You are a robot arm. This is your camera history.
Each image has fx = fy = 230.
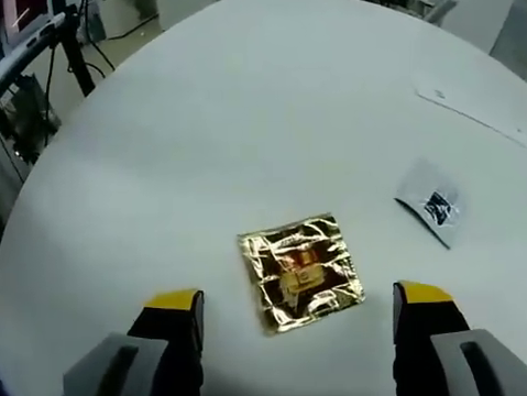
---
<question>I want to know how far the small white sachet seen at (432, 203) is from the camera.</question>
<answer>The camera is 151 millimetres from the small white sachet seen at (432, 203).</answer>
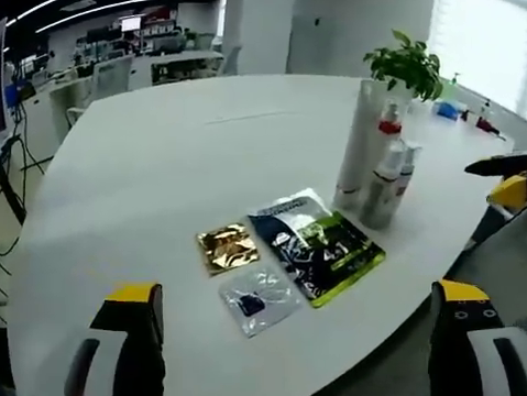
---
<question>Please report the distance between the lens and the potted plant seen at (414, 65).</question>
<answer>Depth: 702 millimetres.</answer>
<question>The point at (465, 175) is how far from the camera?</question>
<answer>I'd estimate 425 millimetres.</answer>
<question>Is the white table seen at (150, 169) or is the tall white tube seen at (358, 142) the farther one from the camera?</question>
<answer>The white table is further away.</answer>
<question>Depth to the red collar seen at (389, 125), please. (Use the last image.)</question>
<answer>About 265 millimetres.</answer>
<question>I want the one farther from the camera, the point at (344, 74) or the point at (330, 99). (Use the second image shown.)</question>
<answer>Farther: the point at (344, 74)</answer>
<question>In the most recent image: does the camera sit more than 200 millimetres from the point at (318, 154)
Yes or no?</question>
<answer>Yes.</answer>
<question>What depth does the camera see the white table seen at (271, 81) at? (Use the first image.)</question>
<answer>231 millimetres or so.</answer>
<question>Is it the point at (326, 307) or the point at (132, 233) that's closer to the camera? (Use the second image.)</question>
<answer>It looks like the point at (326, 307) is nearer.</answer>
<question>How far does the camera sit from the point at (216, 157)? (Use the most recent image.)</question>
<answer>The camera is 429 millimetres from the point at (216, 157).</answer>
